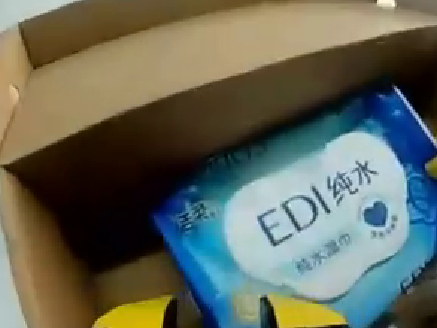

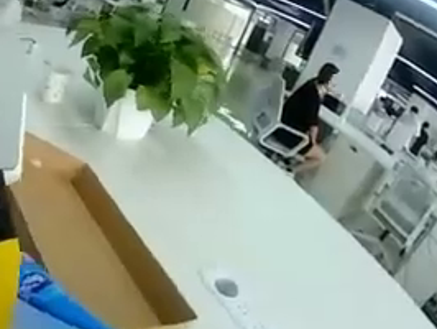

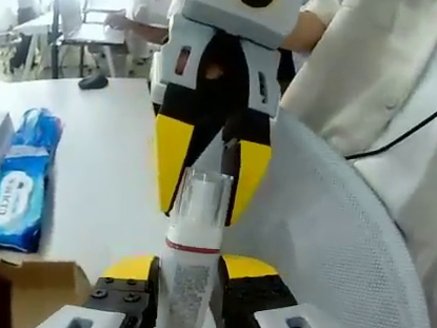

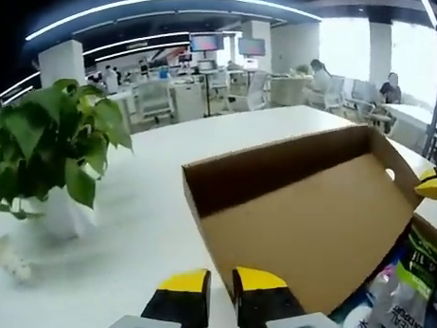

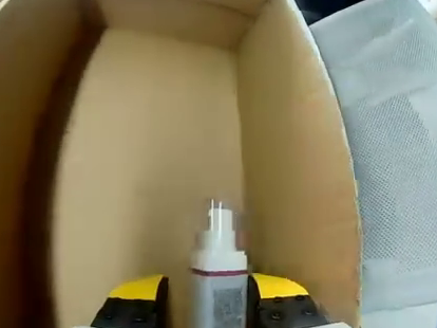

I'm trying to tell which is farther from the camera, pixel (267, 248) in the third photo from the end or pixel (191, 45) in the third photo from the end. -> Pixel (267, 248) in the third photo from the end
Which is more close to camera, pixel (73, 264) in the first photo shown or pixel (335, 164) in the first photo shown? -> Pixel (73, 264) in the first photo shown
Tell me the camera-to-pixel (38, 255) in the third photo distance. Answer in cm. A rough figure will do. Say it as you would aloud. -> Twenty-two centimetres
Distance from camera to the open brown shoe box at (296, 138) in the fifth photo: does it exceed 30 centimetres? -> No
